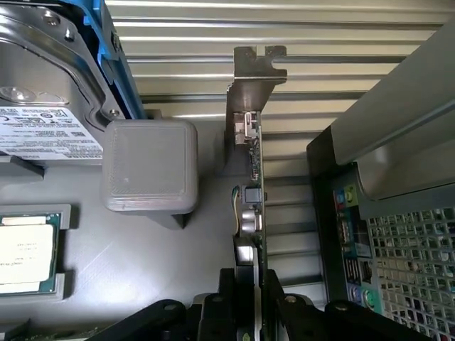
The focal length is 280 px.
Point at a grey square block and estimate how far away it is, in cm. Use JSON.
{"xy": [150, 166], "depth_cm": 8.3}
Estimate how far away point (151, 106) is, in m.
0.247
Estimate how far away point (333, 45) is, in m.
0.281
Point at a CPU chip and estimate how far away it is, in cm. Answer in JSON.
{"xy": [20, 256], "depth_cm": 18.5}
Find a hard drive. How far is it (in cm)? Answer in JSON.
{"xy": [43, 79], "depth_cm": 10.3}
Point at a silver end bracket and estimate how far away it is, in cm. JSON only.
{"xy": [257, 79], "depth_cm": 11.3}
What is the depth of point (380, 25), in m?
0.295
